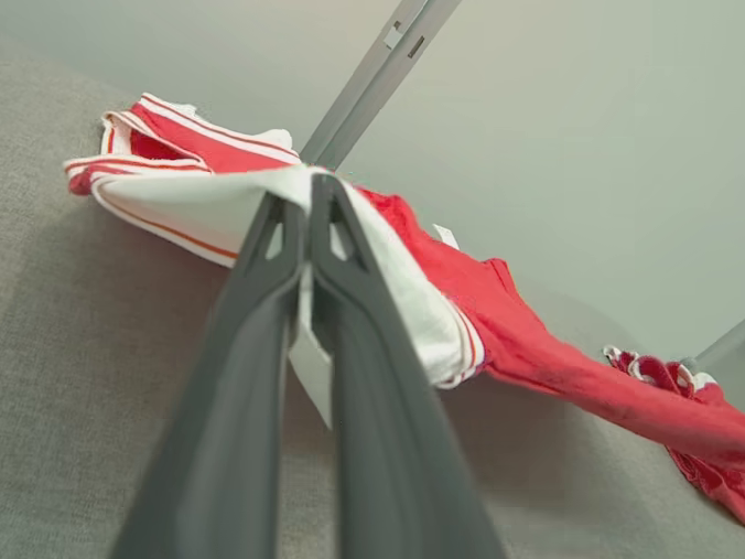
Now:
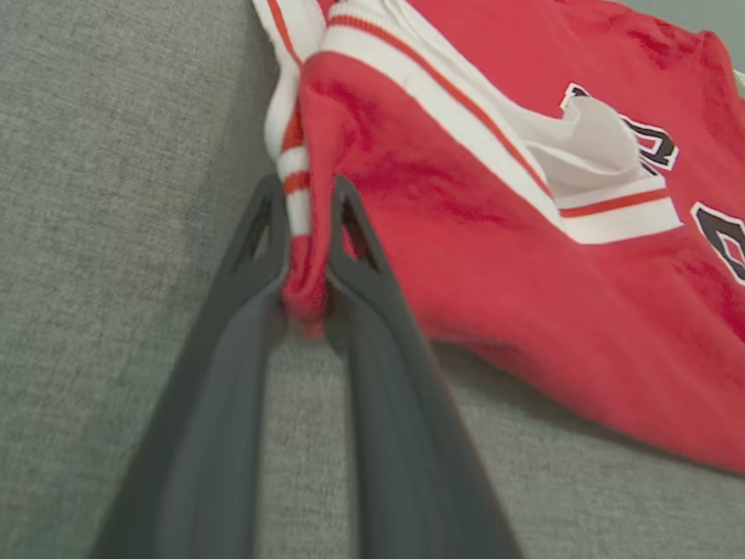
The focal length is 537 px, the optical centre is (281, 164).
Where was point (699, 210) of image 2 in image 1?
hidden
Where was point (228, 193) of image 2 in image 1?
[47, 335]
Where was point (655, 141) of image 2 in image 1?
hidden
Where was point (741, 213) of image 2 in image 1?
hidden
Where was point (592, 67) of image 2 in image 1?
hidden
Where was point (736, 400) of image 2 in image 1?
hidden
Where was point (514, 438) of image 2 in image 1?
hidden
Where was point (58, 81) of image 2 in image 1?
out of view
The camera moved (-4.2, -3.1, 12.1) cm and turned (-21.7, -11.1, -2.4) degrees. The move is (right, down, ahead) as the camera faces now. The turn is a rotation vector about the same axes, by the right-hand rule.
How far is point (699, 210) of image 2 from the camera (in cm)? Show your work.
Same point in image 1: hidden, so can't triangulate
Depth by eye ≈ 23.3 cm
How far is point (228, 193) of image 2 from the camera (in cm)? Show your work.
Same point in image 1: (47, 335)
Lens distortion: small
Corrected for the turn = (47, 335) rotated by (21.7, 11.1, 2.4) degrees = (168, 115)
Parallax in y = 115 - 193 = -78 px
Pixels from centre = 115 - 164 = -49 px
Depth = (focal length × move down - pixels from centre × move ahead) / parallax = (537 × (-3.1) - (-49) × 12.1) / (-78) = (-1664.7 - (-592.9)) / (-78) = -1071.8 / (-78) = 13.7 cm
